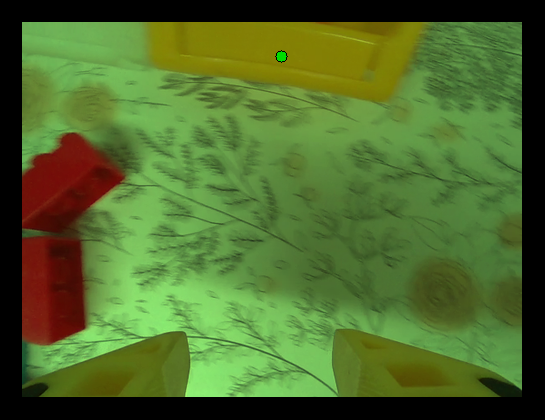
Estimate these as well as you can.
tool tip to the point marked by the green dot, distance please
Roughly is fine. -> 5in
